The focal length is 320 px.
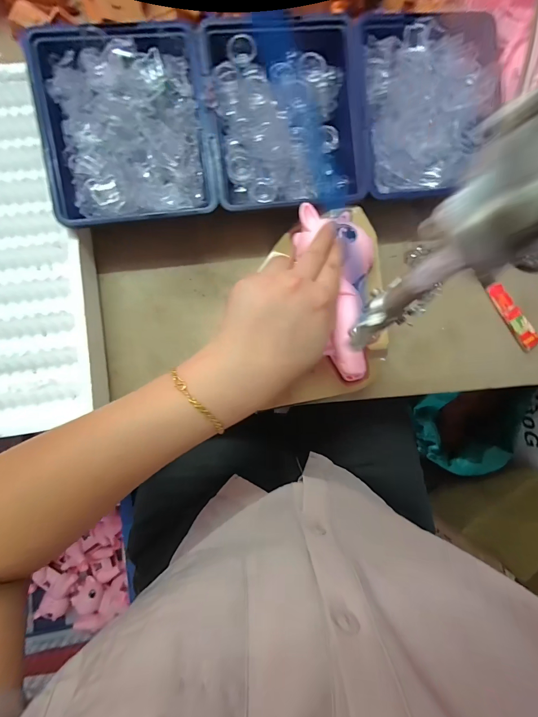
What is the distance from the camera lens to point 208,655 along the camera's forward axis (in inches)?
6.00

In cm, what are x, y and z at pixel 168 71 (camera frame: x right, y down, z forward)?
(-9.1, -26.0, 29.1)

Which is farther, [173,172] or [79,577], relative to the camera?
[79,577]

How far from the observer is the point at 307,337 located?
0.22m

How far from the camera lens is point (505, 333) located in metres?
0.37

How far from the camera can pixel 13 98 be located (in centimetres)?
31.2

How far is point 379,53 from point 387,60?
0.41 inches

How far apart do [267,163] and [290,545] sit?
33.1 centimetres

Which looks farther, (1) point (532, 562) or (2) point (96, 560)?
(2) point (96, 560)

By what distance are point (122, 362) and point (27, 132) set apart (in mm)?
242

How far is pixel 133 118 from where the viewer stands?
29.4 centimetres

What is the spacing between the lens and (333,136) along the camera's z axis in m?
0.33

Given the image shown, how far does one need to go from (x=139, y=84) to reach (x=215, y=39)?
80 millimetres

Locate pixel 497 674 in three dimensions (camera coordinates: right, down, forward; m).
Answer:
(0.110, 0.153, 0.155)

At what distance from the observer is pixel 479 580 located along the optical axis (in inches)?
7.70

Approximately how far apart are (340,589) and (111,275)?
33.4 cm

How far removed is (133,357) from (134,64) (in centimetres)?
26.3

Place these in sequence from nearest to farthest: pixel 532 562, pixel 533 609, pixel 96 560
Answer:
pixel 533 609 → pixel 532 562 → pixel 96 560

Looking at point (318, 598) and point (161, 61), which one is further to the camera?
point (161, 61)

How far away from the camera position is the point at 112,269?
0.34 meters

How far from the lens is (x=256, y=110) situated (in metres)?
0.30

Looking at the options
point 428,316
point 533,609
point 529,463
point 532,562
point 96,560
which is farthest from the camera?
point 96,560

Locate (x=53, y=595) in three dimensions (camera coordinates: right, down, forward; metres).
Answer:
(-0.595, 0.654, 0.884)
